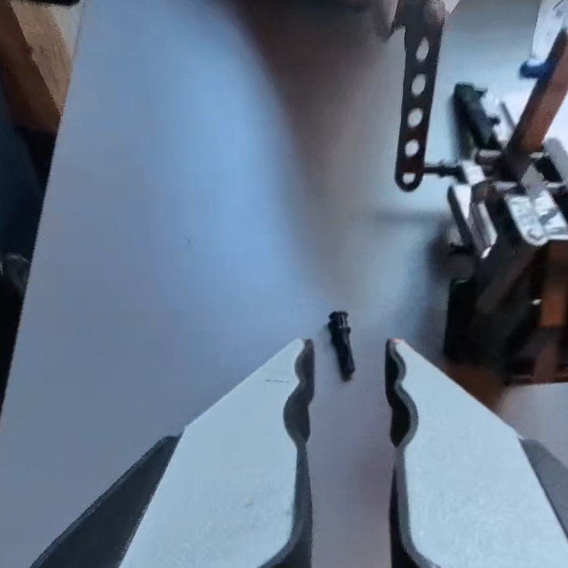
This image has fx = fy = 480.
> Pixel x=535, y=545 — depth?
~2.4 inches
> What is the distance between pixel x=107, y=244 and pixel x=118, y=96, measured point to point?
~3.0 inches
> Can you tell how far pixel x=317, y=316 is from the camera?
~7.5 inches
> Which one is less deep in the scene, pixel x=183, y=80 or pixel x=107, y=244?
pixel x=107, y=244
> Is pixel x=21, y=328 located more distant from the camera compared to pixel x=153, y=11?
no
> Would you say pixel x=118, y=96 lies more than 6.4 inches from where the camera is?
yes
